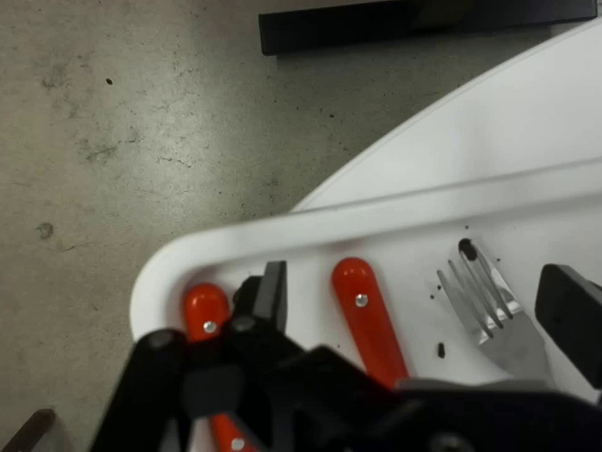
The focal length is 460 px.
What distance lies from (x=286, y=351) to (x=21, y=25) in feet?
3.437

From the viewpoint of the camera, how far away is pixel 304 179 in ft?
3.012

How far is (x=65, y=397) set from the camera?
97.6 centimetres

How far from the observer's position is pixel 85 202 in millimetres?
933

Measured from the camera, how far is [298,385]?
8.8cm

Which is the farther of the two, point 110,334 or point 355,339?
point 110,334

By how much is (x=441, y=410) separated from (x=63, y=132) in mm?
992

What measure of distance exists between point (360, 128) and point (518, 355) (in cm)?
75.9

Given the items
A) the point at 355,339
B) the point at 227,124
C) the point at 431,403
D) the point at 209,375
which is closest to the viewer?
the point at 431,403

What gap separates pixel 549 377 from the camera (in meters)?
0.191

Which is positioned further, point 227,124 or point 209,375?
point 227,124

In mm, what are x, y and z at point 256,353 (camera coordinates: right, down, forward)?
(-10, 29, 105)

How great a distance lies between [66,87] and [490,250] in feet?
3.094

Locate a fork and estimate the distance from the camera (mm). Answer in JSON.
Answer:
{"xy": [515, 343], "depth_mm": 188}

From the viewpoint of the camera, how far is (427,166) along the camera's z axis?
7.46 inches

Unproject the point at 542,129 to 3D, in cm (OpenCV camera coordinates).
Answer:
(10.1, -4.0, 18.7)

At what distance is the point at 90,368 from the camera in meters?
0.968

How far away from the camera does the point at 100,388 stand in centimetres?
97.2
